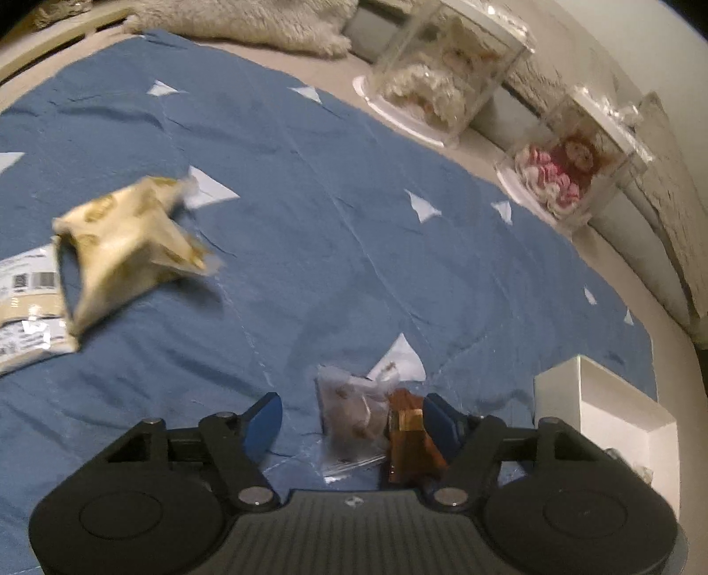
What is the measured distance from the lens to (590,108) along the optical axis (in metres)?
0.30

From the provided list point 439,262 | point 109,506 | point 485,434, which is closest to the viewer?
point 109,506

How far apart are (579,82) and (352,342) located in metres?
0.74

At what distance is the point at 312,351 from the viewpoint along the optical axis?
0.18 metres

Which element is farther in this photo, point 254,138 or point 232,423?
point 254,138

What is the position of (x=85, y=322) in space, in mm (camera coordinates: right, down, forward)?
(-122, 0, 112)

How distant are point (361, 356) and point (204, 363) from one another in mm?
88

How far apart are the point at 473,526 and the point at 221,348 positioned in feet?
0.45

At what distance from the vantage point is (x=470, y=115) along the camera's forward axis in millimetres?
401

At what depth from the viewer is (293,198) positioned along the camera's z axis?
21.7 centimetres

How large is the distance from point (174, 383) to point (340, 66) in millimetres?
534

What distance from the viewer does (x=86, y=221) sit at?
117mm

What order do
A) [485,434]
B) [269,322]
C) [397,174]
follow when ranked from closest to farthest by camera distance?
[485,434]
[269,322]
[397,174]

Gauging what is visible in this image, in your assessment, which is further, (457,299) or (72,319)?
(457,299)

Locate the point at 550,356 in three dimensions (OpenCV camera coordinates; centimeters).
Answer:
(18.5, 3.2, 26.9)

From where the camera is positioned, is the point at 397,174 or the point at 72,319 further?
the point at 397,174

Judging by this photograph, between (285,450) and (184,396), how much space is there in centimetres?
5.5

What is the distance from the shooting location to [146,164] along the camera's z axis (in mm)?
166

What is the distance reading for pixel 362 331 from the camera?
199mm

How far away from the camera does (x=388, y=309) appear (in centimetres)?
21.5

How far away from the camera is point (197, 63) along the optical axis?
0.23 meters

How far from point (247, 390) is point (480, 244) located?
250mm

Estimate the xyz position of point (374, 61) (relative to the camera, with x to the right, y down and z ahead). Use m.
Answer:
(0.038, -0.496, 0.479)
